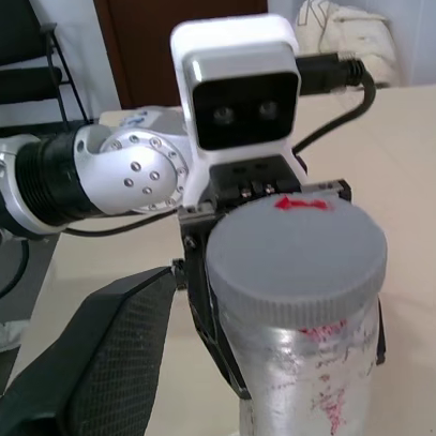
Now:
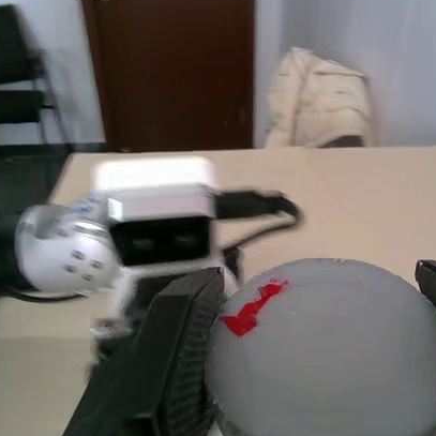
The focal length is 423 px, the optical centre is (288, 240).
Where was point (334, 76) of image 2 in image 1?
[355, 22]
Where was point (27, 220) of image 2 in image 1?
[81, 142]
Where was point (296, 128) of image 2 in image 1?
hidden
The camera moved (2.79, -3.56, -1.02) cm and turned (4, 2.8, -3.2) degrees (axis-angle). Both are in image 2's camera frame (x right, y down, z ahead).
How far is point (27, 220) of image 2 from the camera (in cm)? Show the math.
Same point in image 1: (81, 142)
Lens distortion: small
Corrected for the turn = (81, 142) rotated by (-4, -2.8, 3.2) degrees = (63, 159)
Parallax in y = 159 - 220 = -61 px
Pixels from centre = 159 - 240 = -81 px
Depth = (focal length * move down - pixels from centre * move ahead) / parallax = (423 * (-3.56) - (-81) * (-1.02)) / (-61) = (-1505.88 - 82.62) / (-61) = -1588.5 / (-61) = 26.0 cm
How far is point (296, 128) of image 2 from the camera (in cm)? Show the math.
Same point in image 1: hidden, so can't triangulate
Estimated depth ≈ 119.4 cm
